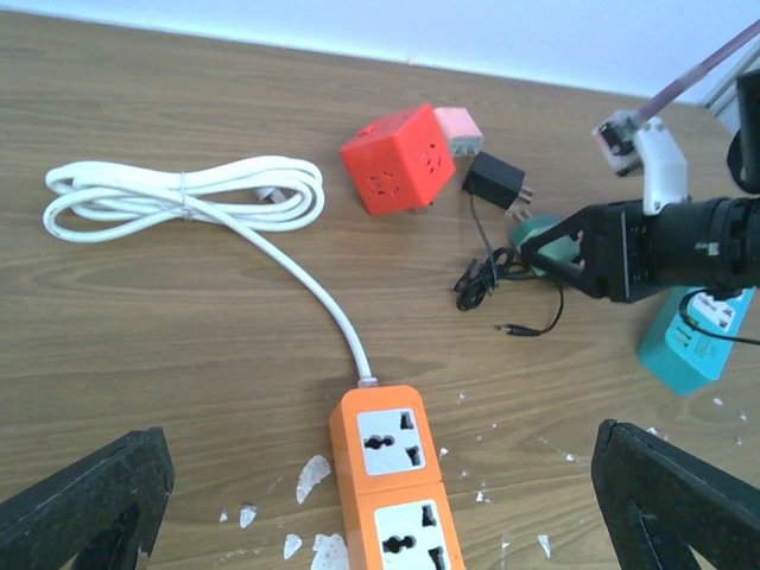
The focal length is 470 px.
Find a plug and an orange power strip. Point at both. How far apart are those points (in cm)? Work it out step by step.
Plug: at (494, 181), depth: about 41.6 cm
Orange power strip: at (397, 513), depth: about 23.0 cm
Difference across the image: about 22.9 cm
Depth difference = 41.6 - 23.0 = 18.6 cm
Straight-line distance = sqrt(difference across the image^2 + depth difference^2) = sqrt(22.9^2 + 18.6^2) = 29.5 cm
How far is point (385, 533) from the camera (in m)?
0.224
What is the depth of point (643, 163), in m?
0.312
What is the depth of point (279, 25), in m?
0.490
